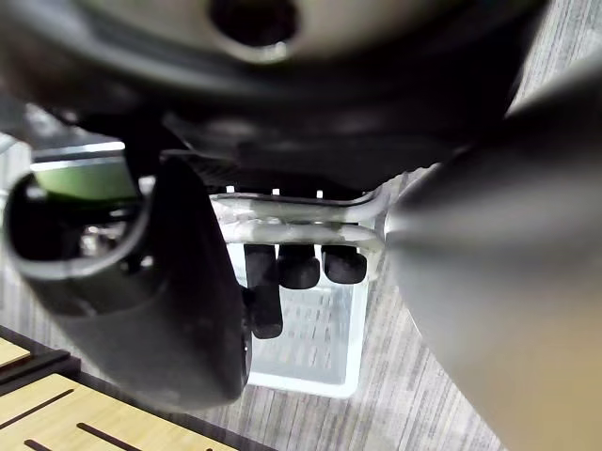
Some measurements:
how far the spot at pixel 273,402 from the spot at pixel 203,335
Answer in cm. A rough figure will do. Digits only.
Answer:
73
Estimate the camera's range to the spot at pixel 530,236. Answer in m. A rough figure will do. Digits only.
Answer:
0.05
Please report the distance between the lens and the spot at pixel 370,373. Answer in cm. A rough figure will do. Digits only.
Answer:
65
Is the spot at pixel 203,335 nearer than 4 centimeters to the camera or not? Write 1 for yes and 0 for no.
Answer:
0
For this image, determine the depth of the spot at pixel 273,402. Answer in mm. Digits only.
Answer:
674
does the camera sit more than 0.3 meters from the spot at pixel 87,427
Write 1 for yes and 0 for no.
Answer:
1
